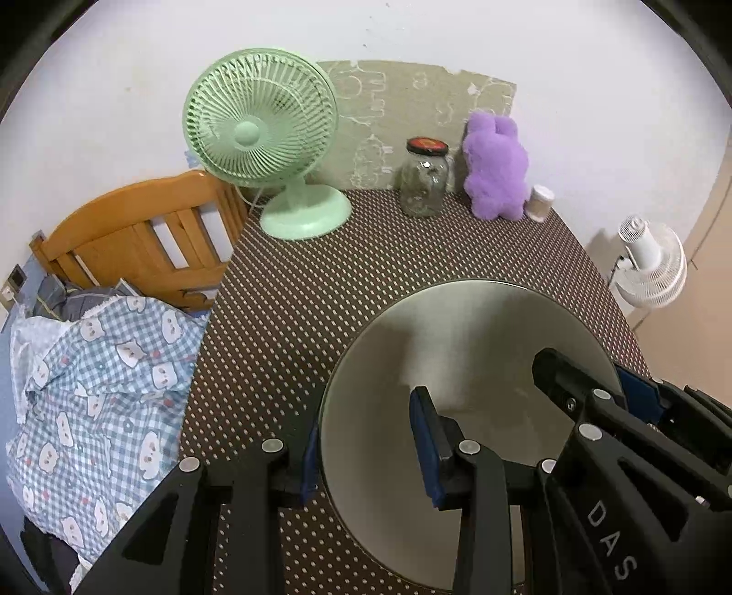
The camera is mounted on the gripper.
Pixel (517, 451) lies at roughly 12.2 cm from the camera.
From the lens, pixel (169, 255) is about 62.5 cm away.
The direct distance between pixel (277, 456) and pixel (349, 368) works out to 4.1 cm.
In camera coordinates, pixel (249, 197) has a depth of 51.6 cm.
The real-world distance between pixel (249, 197) and pixel (517, 451) is approximately 60.8 cm.
